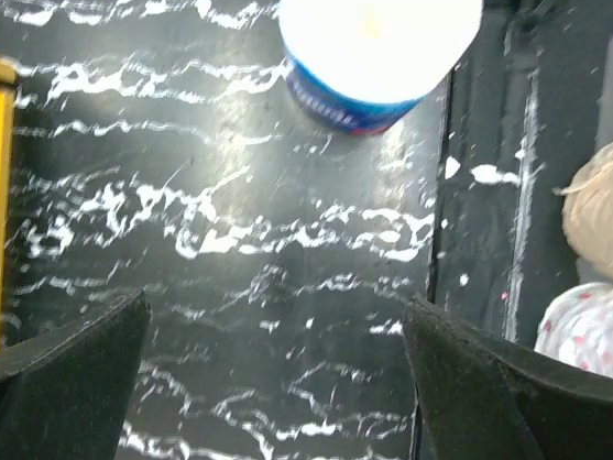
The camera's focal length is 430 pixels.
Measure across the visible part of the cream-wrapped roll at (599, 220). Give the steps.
Physical size ≈ 9.3 cm
Opposite edges: (599, 152), (599, 271)
Size in the image = 271 - 152 = 119 px
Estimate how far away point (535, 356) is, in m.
0.09
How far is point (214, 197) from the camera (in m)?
0.36
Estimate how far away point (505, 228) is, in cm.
35.5
